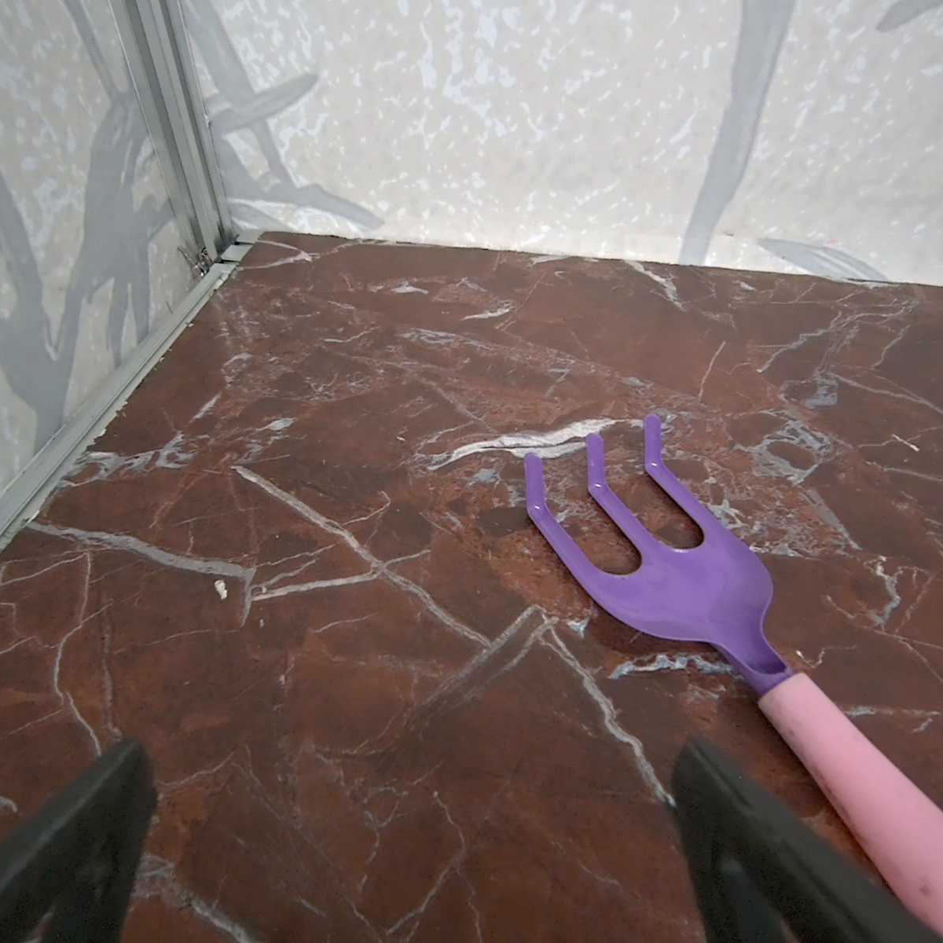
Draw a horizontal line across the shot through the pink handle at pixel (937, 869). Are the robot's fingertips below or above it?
above
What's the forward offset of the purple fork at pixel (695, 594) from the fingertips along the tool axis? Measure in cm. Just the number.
9.2
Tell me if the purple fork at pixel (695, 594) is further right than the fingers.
yes
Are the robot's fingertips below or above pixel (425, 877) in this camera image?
above
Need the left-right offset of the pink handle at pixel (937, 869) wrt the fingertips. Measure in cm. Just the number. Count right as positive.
13.4
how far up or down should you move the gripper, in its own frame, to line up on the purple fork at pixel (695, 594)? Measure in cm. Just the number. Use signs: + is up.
-3.8
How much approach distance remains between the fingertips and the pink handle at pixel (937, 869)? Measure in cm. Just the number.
1.4
